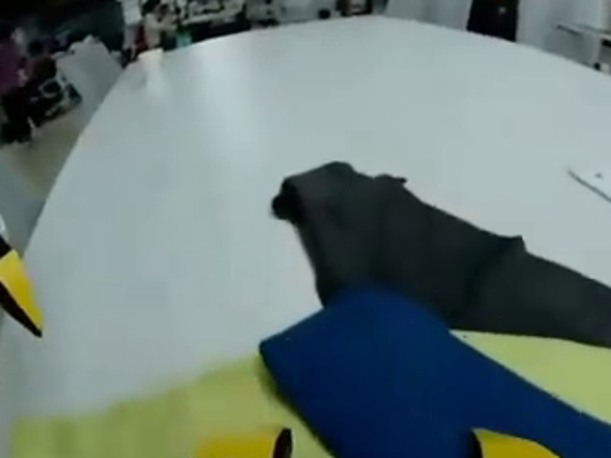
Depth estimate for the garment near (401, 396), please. I'd say 17.0 centimeters.
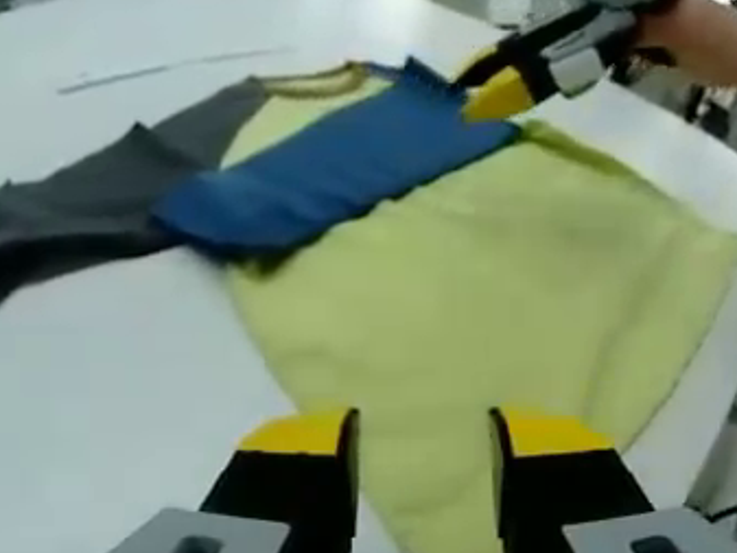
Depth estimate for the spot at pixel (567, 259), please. I'd say 28.5 centimeters.
